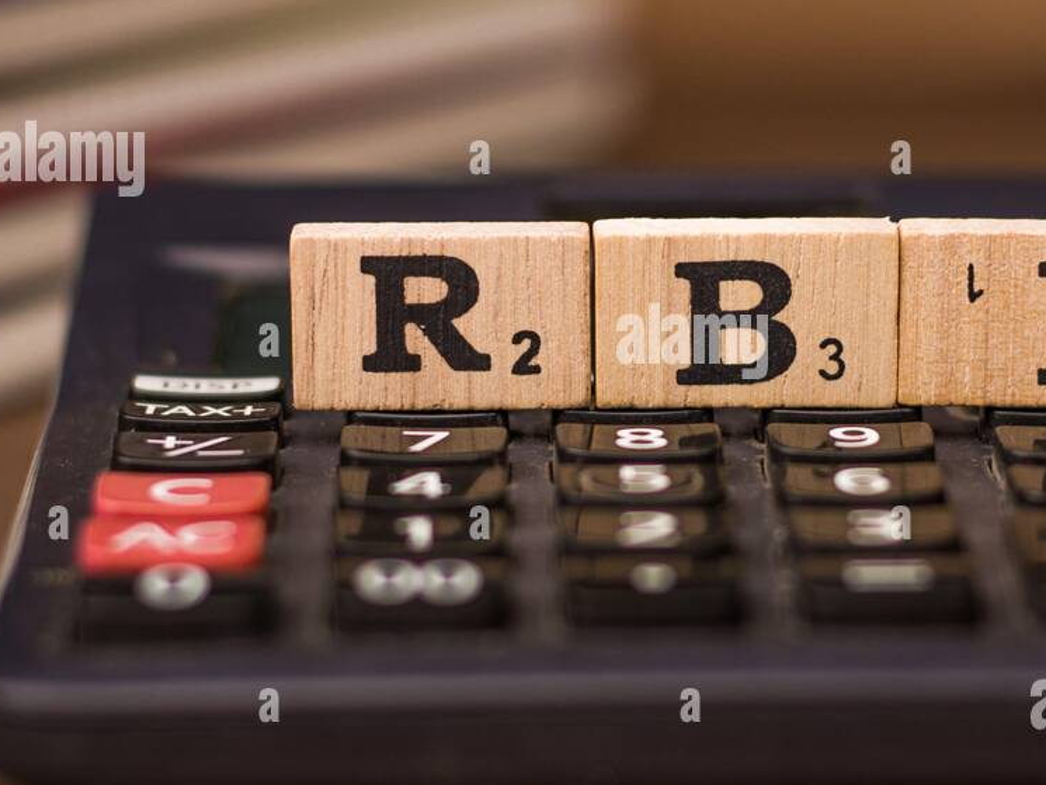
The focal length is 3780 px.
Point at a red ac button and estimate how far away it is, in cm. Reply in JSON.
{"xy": [167, 544], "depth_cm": 32.9}
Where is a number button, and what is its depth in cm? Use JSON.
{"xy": [174, 603], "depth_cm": 31.8}
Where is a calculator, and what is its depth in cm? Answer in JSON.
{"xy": [733, 546], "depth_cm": 32.9}
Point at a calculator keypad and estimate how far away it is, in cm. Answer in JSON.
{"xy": [809, 492], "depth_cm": 33.8}
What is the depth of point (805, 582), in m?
0.322
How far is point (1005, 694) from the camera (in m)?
0.315
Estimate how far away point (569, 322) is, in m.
0.363
